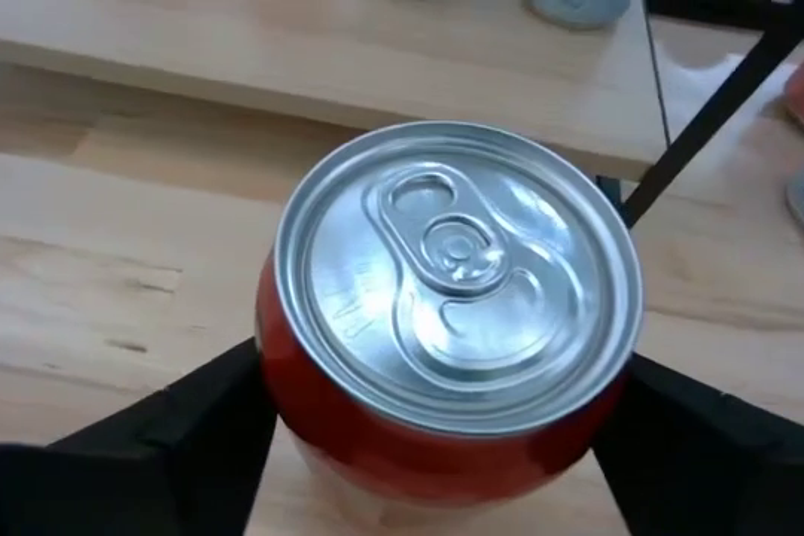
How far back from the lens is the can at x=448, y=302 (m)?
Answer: 0.072 meters
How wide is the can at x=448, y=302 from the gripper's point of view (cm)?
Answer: 5.4 centimeters
